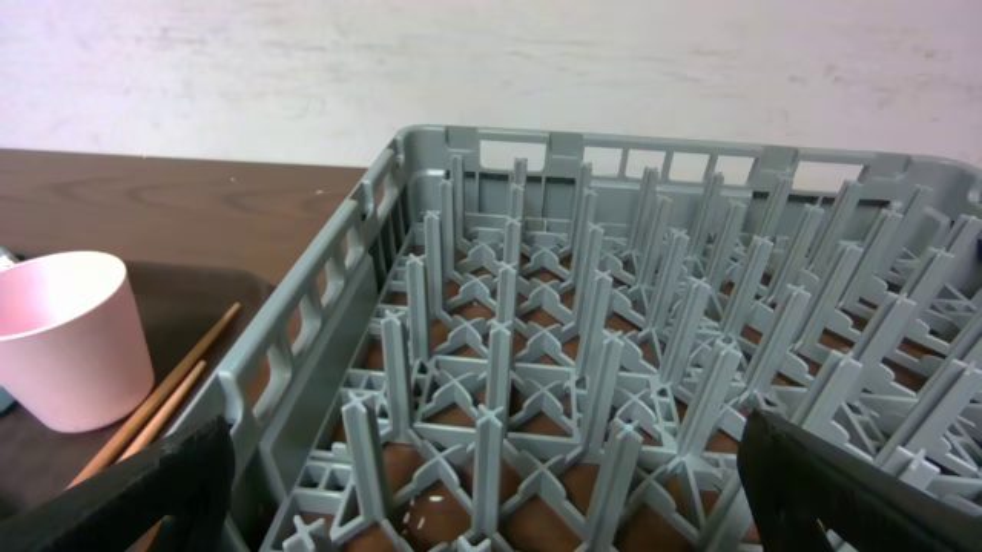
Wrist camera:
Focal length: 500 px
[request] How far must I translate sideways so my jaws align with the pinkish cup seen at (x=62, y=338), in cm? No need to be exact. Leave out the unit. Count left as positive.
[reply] +21
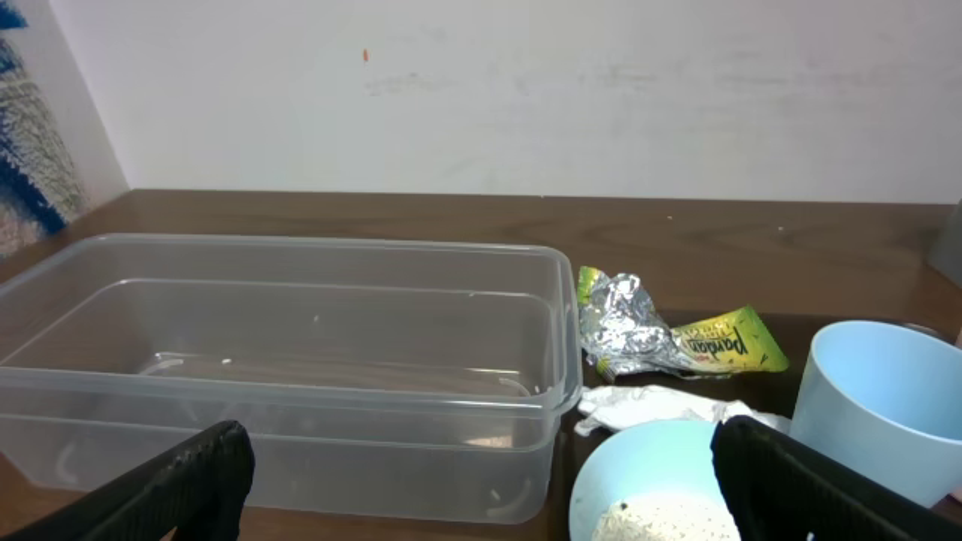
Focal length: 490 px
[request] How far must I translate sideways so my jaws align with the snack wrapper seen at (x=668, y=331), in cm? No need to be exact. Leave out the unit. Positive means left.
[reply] -13
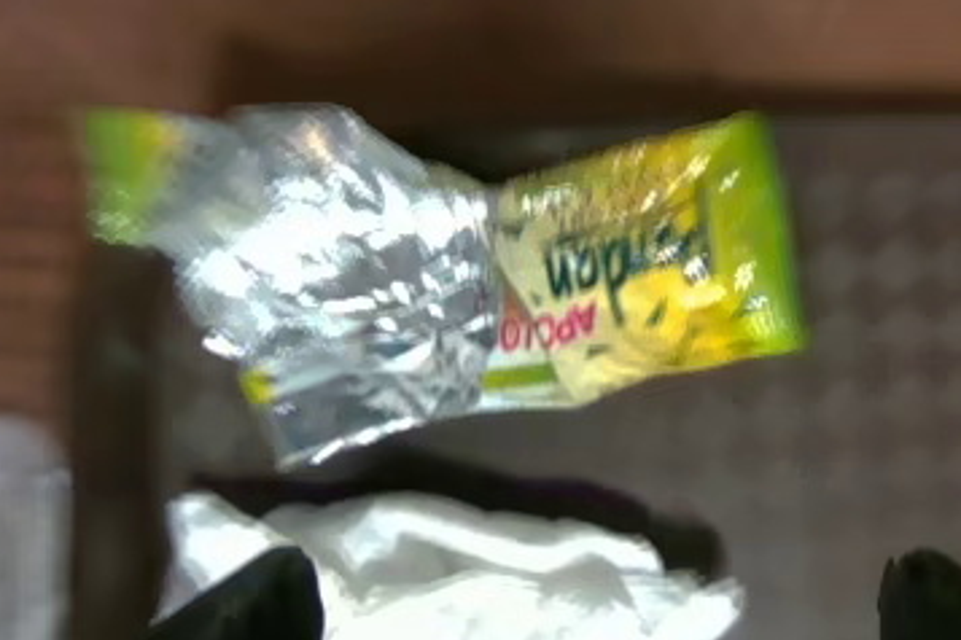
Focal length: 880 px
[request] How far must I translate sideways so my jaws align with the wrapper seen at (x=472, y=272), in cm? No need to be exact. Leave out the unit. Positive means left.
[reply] +3
